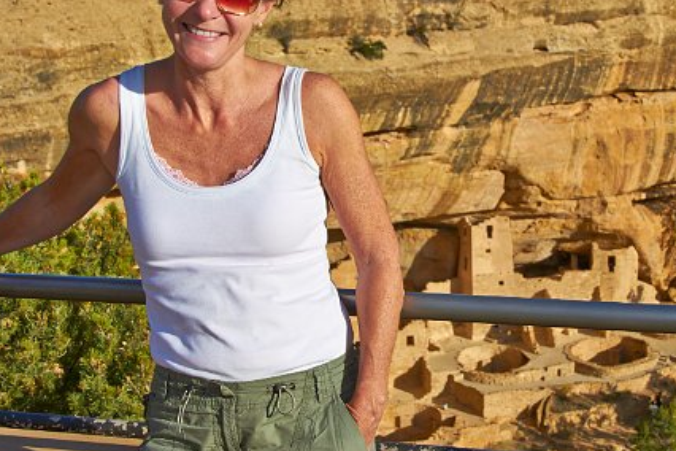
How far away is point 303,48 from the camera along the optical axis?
15518 millimetres

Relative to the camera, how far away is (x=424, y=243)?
19.1 meters

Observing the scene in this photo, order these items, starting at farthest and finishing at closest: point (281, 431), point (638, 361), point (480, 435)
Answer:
1. point (638, 361)
2. point (480, 435)
3. point (281, 431)

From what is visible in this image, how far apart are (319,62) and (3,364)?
8.39m

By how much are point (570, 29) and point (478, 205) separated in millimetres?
3717

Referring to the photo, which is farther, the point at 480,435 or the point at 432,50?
the point at 432,50

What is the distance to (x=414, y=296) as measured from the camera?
2004 millimetres

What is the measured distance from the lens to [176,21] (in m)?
1.72

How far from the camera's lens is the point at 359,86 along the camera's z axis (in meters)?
15.7

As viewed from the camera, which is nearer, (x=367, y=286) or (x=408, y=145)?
(x=367, y=286)

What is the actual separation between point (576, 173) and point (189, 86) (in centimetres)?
1780

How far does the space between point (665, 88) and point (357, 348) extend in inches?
706

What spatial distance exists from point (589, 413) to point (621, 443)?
0.63 m

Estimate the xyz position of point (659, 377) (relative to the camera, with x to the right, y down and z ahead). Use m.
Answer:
(4.74, 2.24, 14.46)

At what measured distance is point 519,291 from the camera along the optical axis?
1709 cm

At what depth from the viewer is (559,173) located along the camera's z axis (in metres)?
18.7

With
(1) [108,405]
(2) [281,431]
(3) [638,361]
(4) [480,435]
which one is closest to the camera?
(2) [281,431]

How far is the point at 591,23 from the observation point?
1718cm

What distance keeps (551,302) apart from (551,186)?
17354mm

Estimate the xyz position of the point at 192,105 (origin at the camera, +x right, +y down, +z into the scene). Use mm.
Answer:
(-251, -210, 1788)

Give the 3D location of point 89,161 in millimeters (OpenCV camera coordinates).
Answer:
(-465, -122, 1953)

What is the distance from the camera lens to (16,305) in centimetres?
838

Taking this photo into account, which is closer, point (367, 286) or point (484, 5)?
point (367, 286)
